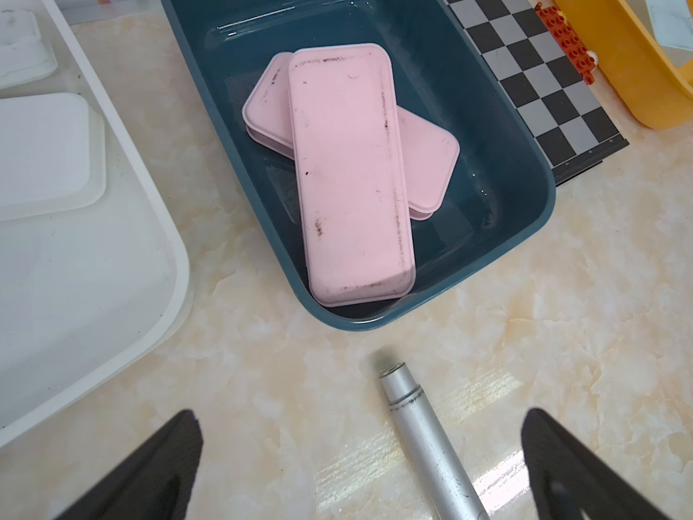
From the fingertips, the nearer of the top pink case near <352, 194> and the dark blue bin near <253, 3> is the top pink case.
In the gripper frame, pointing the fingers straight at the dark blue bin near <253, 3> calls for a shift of 0.116 m to the left and 0.137 m up.
